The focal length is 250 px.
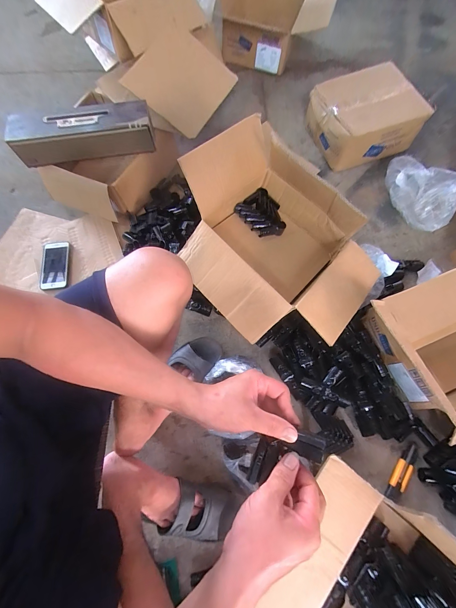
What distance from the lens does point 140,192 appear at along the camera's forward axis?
34.35 inches

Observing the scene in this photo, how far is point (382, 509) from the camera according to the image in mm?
568

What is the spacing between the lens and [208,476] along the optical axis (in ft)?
2.053

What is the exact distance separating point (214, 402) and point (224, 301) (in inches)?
13.17

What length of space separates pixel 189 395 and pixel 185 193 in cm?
73.0

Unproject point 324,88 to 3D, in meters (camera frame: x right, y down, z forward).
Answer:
(0.369, -0.825, 0.968)

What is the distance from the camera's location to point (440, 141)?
105.4 cm

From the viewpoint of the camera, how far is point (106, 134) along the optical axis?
738 millimetres

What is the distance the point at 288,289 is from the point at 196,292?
0.266 meters

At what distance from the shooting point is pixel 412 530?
551 millimetres

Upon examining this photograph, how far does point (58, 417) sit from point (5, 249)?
78.0cm

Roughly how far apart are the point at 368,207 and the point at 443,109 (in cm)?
79.7

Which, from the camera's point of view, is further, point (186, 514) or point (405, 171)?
point (405, 171)

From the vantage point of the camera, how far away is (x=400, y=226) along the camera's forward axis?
900 mm

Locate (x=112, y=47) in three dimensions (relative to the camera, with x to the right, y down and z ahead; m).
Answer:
(-0.649, -1.445, 1.420)

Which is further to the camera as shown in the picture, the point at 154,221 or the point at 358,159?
the point at 358,159

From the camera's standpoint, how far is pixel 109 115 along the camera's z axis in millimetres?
754

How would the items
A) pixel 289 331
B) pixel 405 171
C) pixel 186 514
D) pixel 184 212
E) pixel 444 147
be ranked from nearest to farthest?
pixel 186 514 → pixel 289 331 → pixel 184 212 → pixel 405 171 → pixel 444 147

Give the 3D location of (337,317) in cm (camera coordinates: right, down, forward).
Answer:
(26.8, 3.3, 61.9)

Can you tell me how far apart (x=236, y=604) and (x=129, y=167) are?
3.196 feet

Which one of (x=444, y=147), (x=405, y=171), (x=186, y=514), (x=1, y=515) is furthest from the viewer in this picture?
(x=444, y=147)

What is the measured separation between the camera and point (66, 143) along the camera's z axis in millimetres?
765

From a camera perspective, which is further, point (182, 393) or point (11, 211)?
point (11, 211)
